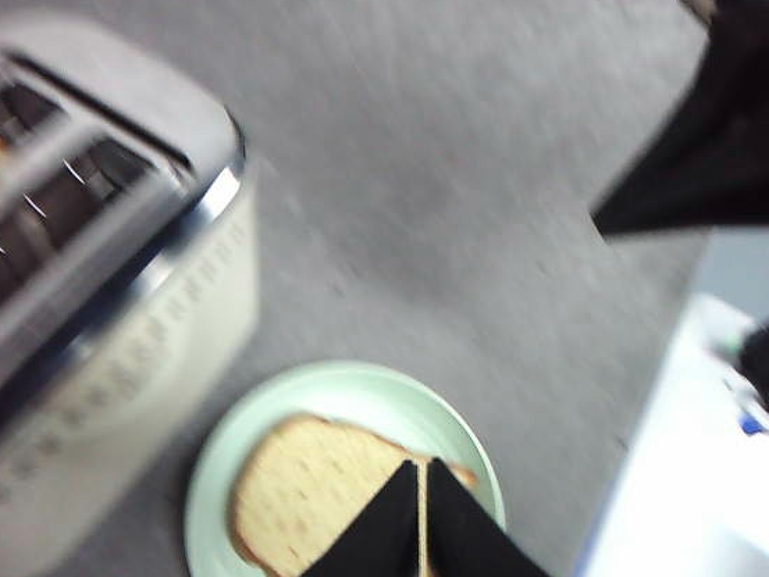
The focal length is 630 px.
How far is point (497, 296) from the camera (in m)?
0.541
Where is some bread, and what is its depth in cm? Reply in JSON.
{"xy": [316, 470], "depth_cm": 43.0}
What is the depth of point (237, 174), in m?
0.313
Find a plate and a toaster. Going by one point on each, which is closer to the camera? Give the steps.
Plate: pixel (371, 396), depth ≈ 46.9 cm
Toaster: pixel (114, 264), depth ≈ 27.6 cm
Comparison: 27.6 < 46.9
Answer: toaster
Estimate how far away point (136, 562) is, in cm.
39.2
